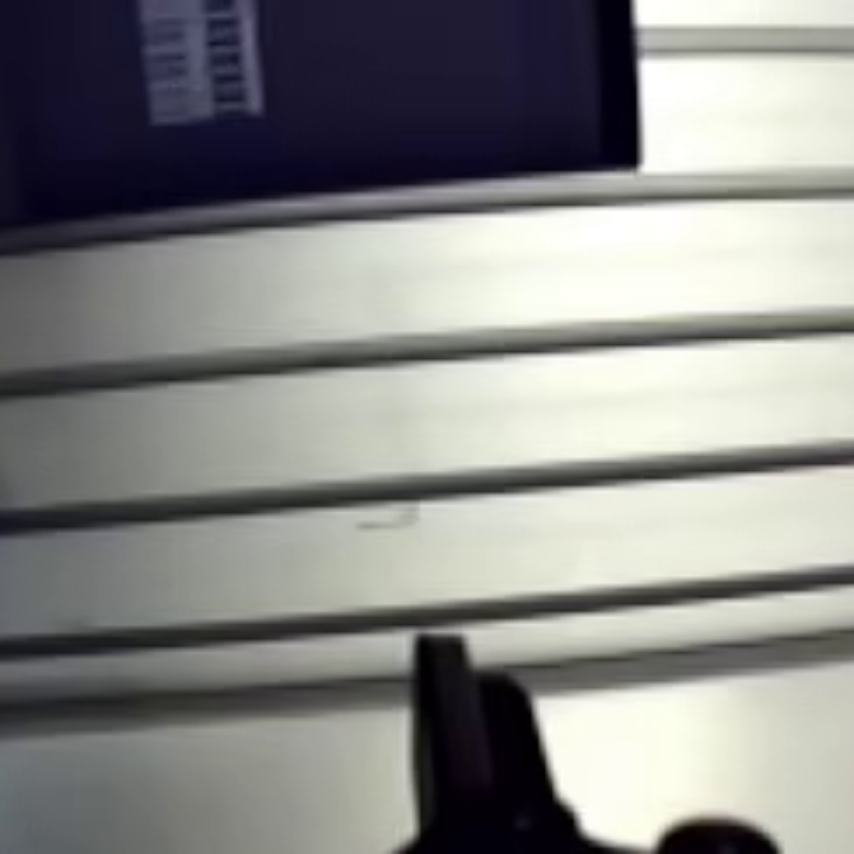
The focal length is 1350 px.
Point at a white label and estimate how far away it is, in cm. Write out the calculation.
Pixel: (201, 57)
Edge pixels: (145, 48), (257, 37)
Size in the image = sqrt((257 - 145)**2 + (48 - 37)**2) = 113 px
Physical size ~ 3.5 cm
Depth = focal length * physical size / size in the image = 1350 * 3.5 / 113 = 41.8 cm
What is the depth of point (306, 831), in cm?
51.2
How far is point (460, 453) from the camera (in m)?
0.466
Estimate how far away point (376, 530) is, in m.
0.477
